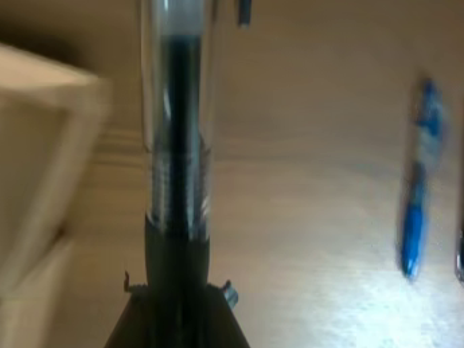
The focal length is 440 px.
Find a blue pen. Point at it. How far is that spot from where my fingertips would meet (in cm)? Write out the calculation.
Where the fingertips would meet: pixel (179, 306), depth ≈ 9.5 cm
Blue pen: pixel (431, 116), depth ≈ 30.6 cm
Forward = object depth − fingertip depth = 30.6 − 9.5 = 21.1 cm
Right of the fingertips ≈ 17.7 cm
Down from the fingertips ≈ -5.6 cm
Distance = √(forward² + right² + down²) = √(21.1² + 17.7² + (-5.6)²) = 28.1 cm
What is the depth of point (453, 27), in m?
0.295
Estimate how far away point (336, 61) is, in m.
0.305
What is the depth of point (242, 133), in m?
0.319
